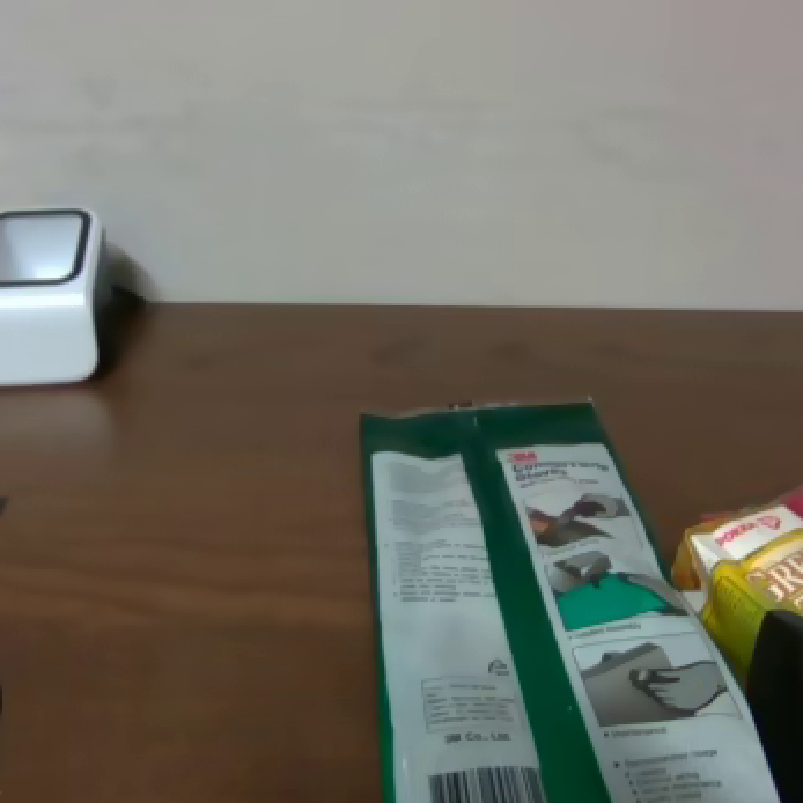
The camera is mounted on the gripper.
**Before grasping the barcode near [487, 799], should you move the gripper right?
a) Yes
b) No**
a) Yes

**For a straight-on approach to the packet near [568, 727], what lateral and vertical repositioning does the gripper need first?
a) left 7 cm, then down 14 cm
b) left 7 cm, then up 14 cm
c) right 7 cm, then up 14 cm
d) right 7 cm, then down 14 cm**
d) right 7 cm, then down 14 cm

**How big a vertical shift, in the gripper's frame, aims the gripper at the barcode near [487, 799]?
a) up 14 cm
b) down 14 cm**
b) down 14 cm

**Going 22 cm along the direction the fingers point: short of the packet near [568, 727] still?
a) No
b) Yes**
a) No

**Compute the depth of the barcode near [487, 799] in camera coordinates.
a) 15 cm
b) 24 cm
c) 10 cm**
b) 24 cm

